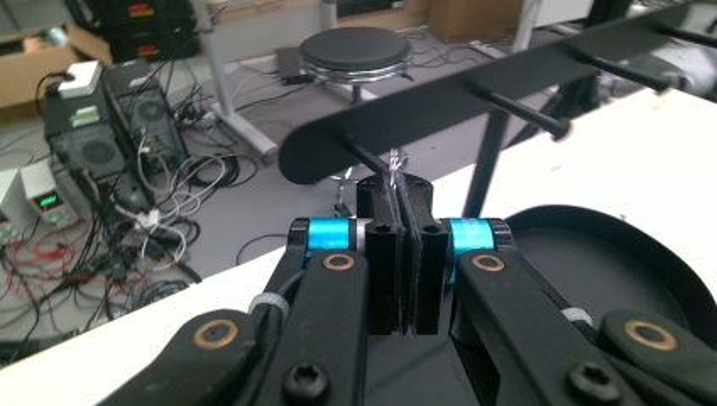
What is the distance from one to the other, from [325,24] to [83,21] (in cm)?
149.8

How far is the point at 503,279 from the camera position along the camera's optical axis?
0.223 feet

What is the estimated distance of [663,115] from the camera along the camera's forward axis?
49.6 centimetres

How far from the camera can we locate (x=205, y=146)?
156.4cm

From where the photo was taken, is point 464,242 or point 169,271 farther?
point 169,271

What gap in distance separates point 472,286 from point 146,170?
150.1 centimetres

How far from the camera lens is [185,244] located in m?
1.175

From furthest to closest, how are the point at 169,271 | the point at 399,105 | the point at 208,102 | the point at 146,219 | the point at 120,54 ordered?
the point at 120,54 > the point at 208,102 > the point at 146,219 > the point at 169,271 > the point at 399,105

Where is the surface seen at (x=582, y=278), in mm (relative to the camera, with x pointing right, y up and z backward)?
(185, -62, -302)

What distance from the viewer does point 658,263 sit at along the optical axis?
29.1cm

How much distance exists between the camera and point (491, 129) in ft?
0.633

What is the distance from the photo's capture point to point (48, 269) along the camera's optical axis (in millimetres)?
1120

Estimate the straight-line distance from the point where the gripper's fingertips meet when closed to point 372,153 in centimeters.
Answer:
3.9

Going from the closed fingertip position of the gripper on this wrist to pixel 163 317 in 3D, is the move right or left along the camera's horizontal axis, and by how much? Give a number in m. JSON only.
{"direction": "left", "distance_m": 0.167}

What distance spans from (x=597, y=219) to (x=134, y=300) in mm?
1146

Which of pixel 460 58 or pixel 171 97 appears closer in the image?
pixel 171 97

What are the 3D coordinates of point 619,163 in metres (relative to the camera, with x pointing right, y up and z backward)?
(0.299, 0.046, -0.417)

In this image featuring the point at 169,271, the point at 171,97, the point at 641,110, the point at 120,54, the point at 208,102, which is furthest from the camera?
the point at 120,54

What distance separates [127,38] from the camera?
6.856 feet

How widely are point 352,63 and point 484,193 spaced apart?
2.611 feet

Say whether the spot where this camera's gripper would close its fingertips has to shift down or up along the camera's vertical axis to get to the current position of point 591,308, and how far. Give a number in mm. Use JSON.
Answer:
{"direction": "down", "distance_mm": 74}

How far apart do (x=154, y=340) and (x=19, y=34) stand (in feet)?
7.585

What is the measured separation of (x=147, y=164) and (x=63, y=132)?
0.332 metres

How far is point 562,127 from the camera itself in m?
0.128

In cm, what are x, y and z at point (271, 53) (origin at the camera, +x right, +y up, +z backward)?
(-53.6, 91.9, -224.4)

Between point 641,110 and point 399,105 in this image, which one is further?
point 641,110

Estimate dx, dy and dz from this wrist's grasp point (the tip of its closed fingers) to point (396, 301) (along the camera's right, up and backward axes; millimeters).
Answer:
(-1, -16, 26)
